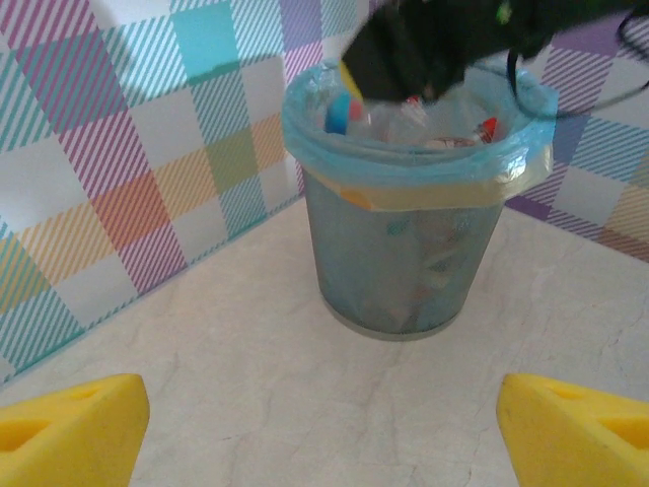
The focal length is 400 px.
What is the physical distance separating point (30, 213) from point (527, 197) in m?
0.794

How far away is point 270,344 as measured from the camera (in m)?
0.522

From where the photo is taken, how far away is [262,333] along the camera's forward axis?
1.755 feet

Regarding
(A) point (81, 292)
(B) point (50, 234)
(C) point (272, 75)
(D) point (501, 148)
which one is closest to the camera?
(D) point (501, 148)

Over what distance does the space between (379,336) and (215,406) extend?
0.715ft

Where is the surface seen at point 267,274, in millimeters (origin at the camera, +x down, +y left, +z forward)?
(46, 80, 619)

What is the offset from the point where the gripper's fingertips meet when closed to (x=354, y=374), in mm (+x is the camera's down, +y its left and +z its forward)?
(123, -43, 390)

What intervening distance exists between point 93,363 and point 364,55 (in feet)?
1.614

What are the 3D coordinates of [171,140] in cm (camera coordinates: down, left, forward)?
(-14.4, 20.2, 54.6)

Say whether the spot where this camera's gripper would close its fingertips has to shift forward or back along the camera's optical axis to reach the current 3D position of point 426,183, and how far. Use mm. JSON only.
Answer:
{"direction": "forward", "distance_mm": 224}

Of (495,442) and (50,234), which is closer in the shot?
(495,442)

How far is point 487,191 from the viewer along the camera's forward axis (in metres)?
0.319

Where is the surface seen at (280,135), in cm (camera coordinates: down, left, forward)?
(-19.0, 6.7, 69.3)

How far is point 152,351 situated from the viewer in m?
0.520

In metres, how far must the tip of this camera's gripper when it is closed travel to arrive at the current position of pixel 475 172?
0.264

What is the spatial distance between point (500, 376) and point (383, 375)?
13.9 centimetres

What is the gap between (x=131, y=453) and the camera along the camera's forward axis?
8.6cm

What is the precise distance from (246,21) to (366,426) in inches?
21.47

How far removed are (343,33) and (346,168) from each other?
484mm

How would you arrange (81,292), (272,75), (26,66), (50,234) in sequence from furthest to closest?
1. (272,75)
2. (81,292)
3. (50,234)
4. (26,66)

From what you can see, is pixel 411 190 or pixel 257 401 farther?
pixel 257 401

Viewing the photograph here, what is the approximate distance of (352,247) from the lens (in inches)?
16.41

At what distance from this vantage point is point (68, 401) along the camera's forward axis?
0.075 metres

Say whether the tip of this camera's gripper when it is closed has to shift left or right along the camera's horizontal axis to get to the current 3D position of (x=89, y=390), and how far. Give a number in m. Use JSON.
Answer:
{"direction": "left", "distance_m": 0.047}

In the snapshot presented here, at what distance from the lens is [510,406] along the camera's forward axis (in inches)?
3.46

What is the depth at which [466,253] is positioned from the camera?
42.8cm
